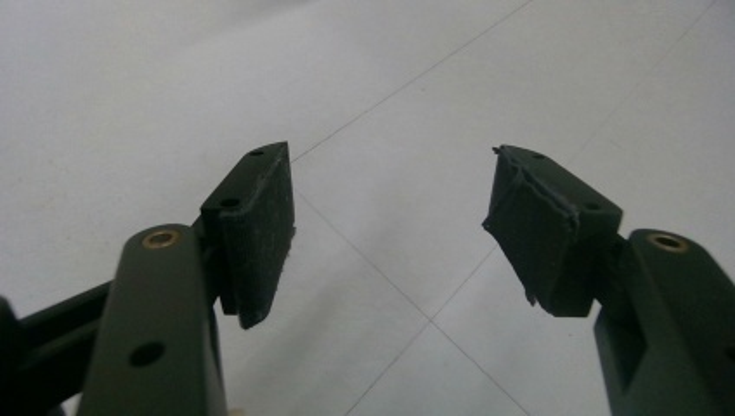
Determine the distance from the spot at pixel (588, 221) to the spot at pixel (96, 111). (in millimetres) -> approx. 210 mm
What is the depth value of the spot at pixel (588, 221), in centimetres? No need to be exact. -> approx. 7 cm
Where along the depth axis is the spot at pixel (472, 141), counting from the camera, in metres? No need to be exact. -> approx. 0.19 m
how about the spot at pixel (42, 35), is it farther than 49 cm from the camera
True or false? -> false
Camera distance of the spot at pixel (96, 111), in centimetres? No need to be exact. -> approx. 18 cm
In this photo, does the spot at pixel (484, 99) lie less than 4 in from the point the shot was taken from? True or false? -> false
